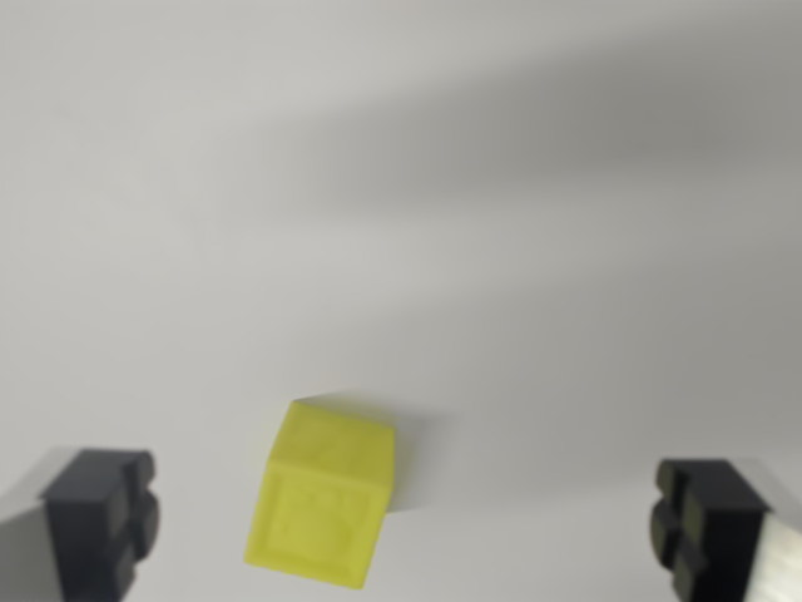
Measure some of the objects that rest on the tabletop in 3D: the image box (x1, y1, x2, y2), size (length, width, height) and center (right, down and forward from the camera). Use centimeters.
- yellow cube block: [244, 401, 395, 588], [5.6, 5.4, 5.4], [-3.5, 8.8, 30.1] cm

